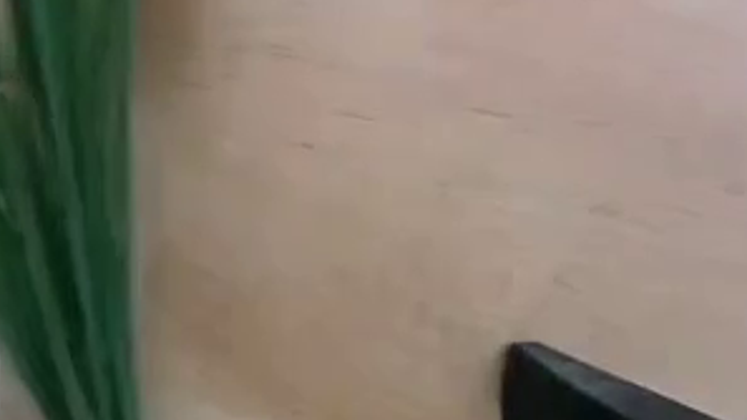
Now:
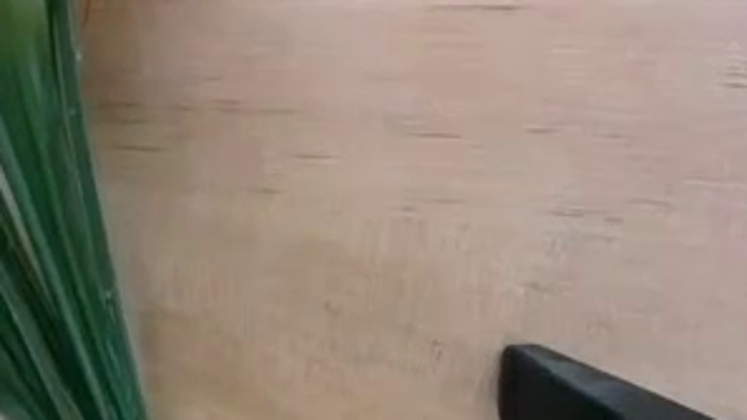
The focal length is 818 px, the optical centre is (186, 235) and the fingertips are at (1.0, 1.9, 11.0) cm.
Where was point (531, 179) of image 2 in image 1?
[572, 171]
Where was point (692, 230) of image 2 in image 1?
[723, 244]
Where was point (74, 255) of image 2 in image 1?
[94, 178]
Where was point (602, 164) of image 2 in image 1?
[646, 165]
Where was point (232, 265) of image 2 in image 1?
[254, 216]
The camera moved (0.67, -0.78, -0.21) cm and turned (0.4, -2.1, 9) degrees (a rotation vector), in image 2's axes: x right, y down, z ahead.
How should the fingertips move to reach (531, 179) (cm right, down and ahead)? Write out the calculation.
In image 1: (572, 171)
Lens distortion: small
Without the rotation = (572, 171) rotated by (-0.4, 2.1, -9) degrees = (594, 113)
Shift in y = 113 - 179 = -66 px
Pixels from centre = 113 - 235 = -122 px
Depth = (focal length * move down - pixels from centre * move ahead) / shift = (818 * (-0.78) - (-122) * (-0.21)) / (-66) = (-638.04 - 25.62) / (-66) = -663.66 / (-66) = 10.1 cm
Right of the camera = (x - centre x) * depth / focal length = (531 - 186) * 10.1 / 818 = 4.3 cm
Down from the camera = (y - centre y) * depth / focal length = (179 - 235) * 10.1 / 818 = -0.7 cm
From the fingertips = (right, down, depth) - fingertips = (4.3, -0.7, 10.1) - (1.0, 1.9, 11.0) = (3.3, -2.6, -0.9) cm
Between the fingers? no
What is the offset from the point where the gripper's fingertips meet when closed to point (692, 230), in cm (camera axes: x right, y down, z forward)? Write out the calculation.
In image 1: (723, 244)
Lens distortion: small
Without the rotation = (723, 244) rotated by (-0.4, 2.1, -9) degrees = (762, 161)
Shift in x = 762 - 692 = 70 px
Pixels from centre = 762 - 186 = 576 px
Depth = (focal length * move right - pixels from centre * move ahead) / shift = (818 * 0.67 - 576 * (-0.21)) / 70 = (548.06 - (-120.96)) / 70 = 669.02 / 70 = 9.6 cm
Right of the camera = (x - centre x) * depth / focal length = (692 - 186) * 9.6 / 818 = 5.9 cm
Down from the camera = (y - centre y) * depth / focal length = (230 - 235) * 9.6 / 818 = -0.1 cm
From the fingertips = (right, down, depth) - fingertips = (5.9, -0.1, 9.6) - (1.0, 1.9, 11.0) = (4.9, -2.0, -1.4) cm
Between the fingers? no
